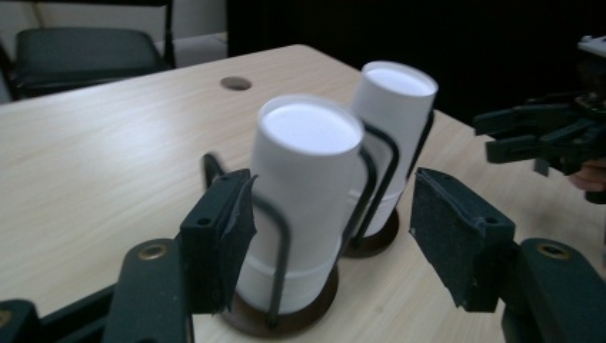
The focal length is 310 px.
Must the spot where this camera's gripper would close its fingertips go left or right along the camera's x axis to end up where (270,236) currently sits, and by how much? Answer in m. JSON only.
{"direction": "left", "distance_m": 0.028}

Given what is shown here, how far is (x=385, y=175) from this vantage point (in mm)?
224

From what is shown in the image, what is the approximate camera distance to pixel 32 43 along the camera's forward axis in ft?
3.055

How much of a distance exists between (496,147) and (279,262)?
243 mm

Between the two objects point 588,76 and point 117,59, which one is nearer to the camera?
point 588,76

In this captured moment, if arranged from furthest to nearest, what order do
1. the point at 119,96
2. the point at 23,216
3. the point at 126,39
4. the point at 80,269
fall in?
the point at 126,39 → the point at 119,96 → the point at 23,216 → the point at 80,269

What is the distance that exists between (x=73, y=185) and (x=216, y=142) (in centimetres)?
14.9

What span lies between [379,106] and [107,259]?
23.7cm

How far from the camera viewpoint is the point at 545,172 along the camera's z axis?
0.453 meters

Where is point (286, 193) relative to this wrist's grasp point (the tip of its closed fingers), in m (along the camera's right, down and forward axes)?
(-0.018, 0.003, 0.039)

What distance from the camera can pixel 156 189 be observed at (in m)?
0.304

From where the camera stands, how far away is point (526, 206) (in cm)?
38.9

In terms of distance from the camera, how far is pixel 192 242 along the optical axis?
6.9cm

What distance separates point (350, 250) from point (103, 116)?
33.1 cm

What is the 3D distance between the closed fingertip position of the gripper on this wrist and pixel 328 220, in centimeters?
6.3

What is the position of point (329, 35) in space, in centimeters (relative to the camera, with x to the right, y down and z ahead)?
(10.9, -57.1, 129.0)

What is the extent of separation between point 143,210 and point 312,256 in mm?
179

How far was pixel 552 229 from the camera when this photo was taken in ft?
1.197

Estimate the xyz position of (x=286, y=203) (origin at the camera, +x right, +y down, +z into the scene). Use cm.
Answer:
(-0.8, 1.6, 15.6)

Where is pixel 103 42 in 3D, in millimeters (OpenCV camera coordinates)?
(-668, -434, 1029)

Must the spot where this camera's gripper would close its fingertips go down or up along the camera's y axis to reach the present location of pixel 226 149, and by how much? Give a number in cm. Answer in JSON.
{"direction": "up", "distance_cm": 3.4}

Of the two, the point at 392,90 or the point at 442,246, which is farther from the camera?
the point at 392,90

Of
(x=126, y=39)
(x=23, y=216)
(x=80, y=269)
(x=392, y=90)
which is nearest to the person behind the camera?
(x=392, y=90)

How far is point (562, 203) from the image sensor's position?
408 millimetres

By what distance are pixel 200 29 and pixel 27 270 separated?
5.848ft

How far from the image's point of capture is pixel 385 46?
45.33 inches
